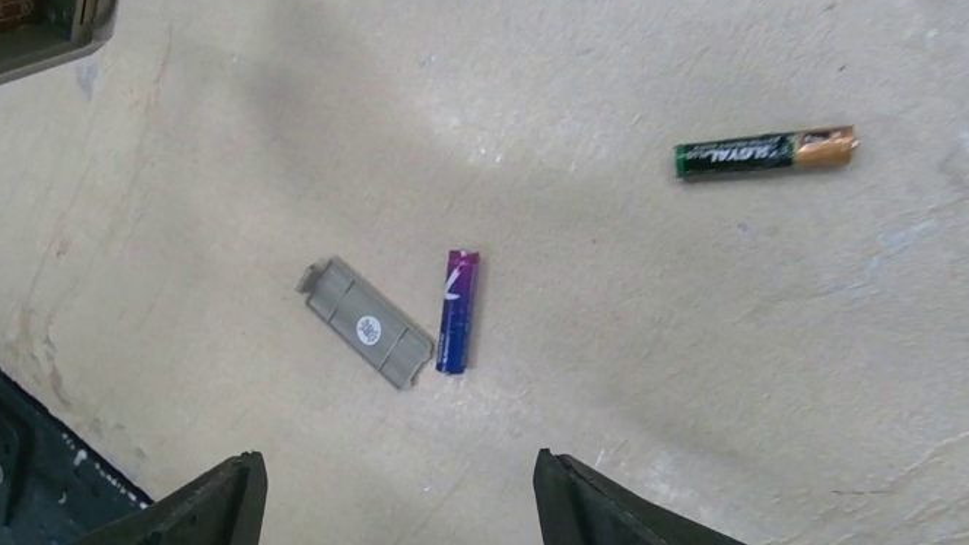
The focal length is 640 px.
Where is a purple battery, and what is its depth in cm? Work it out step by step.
Location: (463, 260)
Edge pixels: (450, 373), (465, 250)
Apparent span = sqrt((465 - 450)**2 + (373 - 250)**2) = 124 px
Actual span ~ 4.3 cm
Distance from the camera = focal length * actual span / apparent span = 640 * 4.3 / 124 = 22.2 cm
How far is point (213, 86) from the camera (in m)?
0.270
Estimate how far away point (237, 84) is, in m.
0.263
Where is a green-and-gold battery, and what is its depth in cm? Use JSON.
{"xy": [820, 148], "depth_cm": 16.3}
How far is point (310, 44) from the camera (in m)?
0.244
